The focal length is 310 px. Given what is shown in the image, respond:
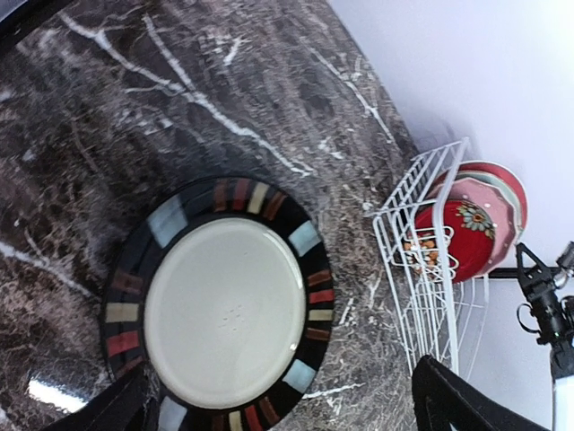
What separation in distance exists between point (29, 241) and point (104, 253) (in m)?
0.052

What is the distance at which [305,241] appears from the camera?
0.939 ft

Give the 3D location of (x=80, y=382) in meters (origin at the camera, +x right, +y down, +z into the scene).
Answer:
(-0.133, 0.111, 0.155)

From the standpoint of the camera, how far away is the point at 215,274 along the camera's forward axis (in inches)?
8.97

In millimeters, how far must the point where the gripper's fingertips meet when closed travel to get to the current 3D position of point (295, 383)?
201

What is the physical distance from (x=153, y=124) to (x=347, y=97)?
0.285m

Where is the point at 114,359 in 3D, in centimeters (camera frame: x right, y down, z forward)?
(-9.8, 8.5, 15.2)

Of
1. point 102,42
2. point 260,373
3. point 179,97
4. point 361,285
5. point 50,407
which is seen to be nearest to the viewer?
point 50,407

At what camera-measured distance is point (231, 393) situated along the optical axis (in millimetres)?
226

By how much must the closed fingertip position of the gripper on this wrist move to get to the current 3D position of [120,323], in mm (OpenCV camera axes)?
(-98, 11, 70)

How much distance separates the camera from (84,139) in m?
0.172

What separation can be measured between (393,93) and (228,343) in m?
0.523

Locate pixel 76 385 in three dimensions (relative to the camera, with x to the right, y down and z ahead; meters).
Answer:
(-0.135, 0.112, 0.153)

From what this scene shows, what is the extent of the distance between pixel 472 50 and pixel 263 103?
38.7cm

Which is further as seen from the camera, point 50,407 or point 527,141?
point 527,141

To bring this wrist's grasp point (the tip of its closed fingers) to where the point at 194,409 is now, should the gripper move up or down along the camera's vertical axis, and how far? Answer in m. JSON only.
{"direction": "down", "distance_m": 0.090}

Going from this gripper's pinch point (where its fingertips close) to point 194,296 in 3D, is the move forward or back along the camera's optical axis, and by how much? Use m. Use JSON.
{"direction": "forward", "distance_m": 0.120}

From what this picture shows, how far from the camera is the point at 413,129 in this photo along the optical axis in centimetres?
58.7

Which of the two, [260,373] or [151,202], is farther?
[260,373]

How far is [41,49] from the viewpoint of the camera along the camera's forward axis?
146 mm

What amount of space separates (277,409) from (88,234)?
215 millimetres

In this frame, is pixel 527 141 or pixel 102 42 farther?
pixel 527 141

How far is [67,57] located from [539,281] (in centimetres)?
70.9

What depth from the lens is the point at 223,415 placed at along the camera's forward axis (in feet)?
0.691

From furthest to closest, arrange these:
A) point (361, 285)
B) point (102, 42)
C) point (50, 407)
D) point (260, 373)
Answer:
point (361, 285)
point (260, 373)
point (102, 42)
point (50, 407)

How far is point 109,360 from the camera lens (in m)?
0.149

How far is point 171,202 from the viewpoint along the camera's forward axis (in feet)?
0.622
